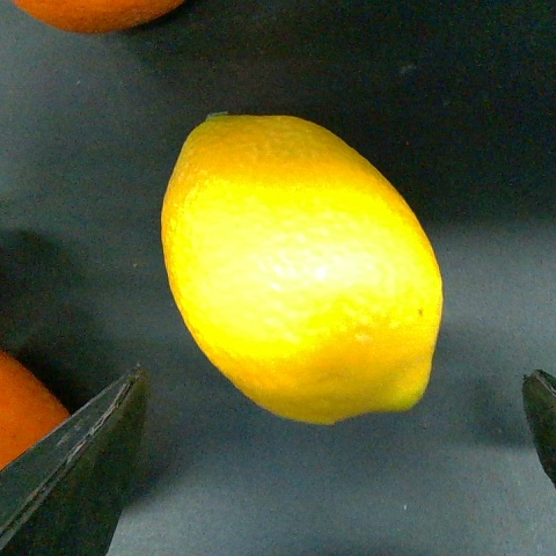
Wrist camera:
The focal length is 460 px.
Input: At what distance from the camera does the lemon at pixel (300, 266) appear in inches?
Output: 3.6 inches
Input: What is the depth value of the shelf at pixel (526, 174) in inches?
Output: 5.4 inches
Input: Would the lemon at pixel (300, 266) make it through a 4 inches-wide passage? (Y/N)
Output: Y
